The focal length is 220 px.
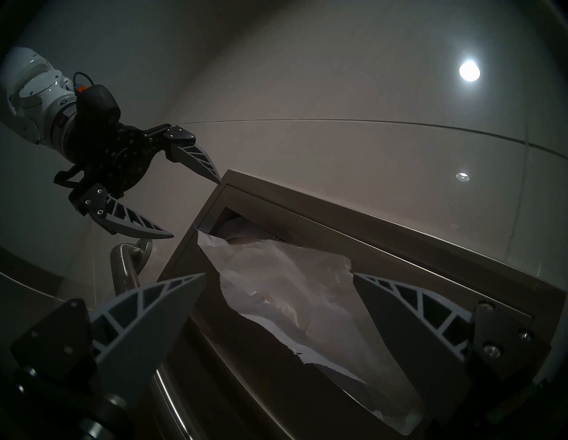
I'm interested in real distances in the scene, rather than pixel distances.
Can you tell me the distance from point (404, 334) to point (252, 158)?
1.115ft

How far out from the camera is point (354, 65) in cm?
32.7

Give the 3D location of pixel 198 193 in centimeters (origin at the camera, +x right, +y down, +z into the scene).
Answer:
(-16.1, -4.9, 41.9)

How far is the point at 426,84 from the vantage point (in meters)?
0.229

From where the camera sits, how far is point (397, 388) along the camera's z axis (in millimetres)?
133

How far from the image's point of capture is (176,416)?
14.4 cm

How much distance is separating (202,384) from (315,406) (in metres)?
0.138

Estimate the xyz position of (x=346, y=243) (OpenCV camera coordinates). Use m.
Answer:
(0.061, 0.023, 0.199)

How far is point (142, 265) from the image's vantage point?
41.7cm

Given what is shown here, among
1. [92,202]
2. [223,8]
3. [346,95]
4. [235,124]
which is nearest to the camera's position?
[92,202]

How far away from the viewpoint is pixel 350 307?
15.4cm

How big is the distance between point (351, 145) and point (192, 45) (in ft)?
4.428

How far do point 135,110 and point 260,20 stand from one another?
80.8 centimetres

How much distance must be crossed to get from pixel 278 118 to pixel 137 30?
47.31 inches

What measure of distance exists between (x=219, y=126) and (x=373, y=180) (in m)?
0.428

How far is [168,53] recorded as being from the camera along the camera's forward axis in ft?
3.364

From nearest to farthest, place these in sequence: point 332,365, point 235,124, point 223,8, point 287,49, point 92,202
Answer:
point 332,365 < point 92,202 < point 235,124 < point 287,49 < point 223,8

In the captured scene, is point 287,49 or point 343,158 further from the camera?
point 287,49

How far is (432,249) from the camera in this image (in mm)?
155

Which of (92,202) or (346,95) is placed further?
(346,95)

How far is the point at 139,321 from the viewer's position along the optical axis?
0.061 meters

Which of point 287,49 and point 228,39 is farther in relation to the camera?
point 228,39

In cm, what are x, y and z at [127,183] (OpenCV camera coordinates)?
(-17.6, -4.1, 23.1)
